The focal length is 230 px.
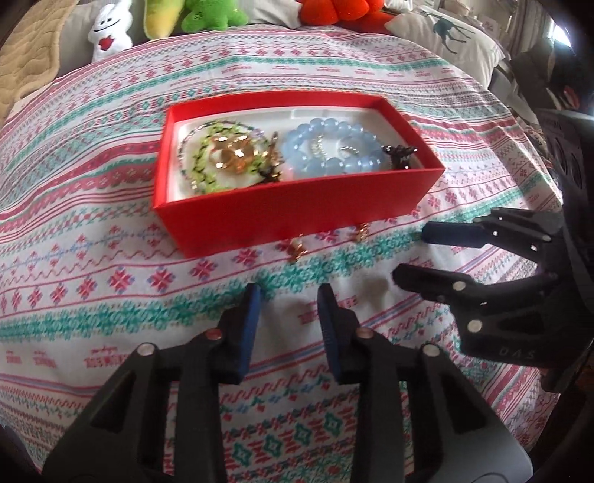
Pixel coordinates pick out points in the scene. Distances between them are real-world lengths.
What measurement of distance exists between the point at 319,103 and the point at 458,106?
367mm

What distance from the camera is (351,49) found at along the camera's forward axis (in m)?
0.318

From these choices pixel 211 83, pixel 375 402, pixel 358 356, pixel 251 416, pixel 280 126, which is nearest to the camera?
pixel 375 402

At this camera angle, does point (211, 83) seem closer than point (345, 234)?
No

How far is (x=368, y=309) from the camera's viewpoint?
0.428 ft

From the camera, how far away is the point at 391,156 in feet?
0.455

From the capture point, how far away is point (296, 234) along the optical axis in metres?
0.146

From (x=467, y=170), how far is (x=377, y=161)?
0.193 meters

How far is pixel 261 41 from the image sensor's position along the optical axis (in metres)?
0.274

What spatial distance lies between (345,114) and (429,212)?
4.34 inches

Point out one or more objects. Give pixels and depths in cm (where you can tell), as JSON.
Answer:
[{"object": "patterned cloth", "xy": [110, 237], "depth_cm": 11.9}, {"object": "green beaded bracelet", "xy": [201, 164]}, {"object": "blue bead bracelet", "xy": [330, 148]}, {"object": "red box", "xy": [292, 212], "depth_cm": 12.3}]

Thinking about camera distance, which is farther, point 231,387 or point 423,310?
point 423,310

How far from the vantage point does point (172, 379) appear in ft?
0.212

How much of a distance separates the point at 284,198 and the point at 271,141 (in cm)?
5.4

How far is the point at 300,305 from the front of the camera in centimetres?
12.7

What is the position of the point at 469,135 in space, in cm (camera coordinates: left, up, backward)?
(-30.8, 16.6, -26.8)

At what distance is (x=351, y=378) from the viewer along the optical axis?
2.56 inches

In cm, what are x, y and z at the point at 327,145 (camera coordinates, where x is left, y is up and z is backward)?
(-2.8, 6.2, -14.8)
